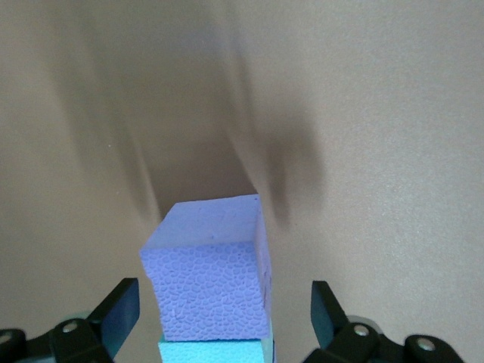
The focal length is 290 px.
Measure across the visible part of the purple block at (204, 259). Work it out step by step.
Real size ≈ 8.0 cm
Edge pixels: (199, 201), (213, 339)
Apparent size = √((213 - 199)² + (339 - 201)²) = 139 px
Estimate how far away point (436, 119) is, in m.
0.16
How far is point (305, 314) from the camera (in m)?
0.22
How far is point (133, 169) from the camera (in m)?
0.20
